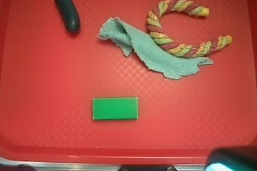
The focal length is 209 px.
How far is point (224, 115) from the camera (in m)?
0.287
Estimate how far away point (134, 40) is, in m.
0.278
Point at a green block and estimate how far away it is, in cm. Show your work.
Location: (115, 109)
Edge pixels: (92, 109), (137, 109)
Size in the image = 137 - 92 = 45 px
True size ~ 6.0 cm
Depth = focal length * true size / size in the image = 209 * 6.0 / 45 = 27.9 cm
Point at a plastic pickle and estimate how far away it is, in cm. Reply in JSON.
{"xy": [67, 10], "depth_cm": 28.6}
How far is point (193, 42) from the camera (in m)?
0.297
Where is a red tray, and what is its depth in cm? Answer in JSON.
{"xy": [126, 152], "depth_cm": 27.2}
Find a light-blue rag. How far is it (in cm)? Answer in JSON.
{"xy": [151, 54], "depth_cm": 28.3}
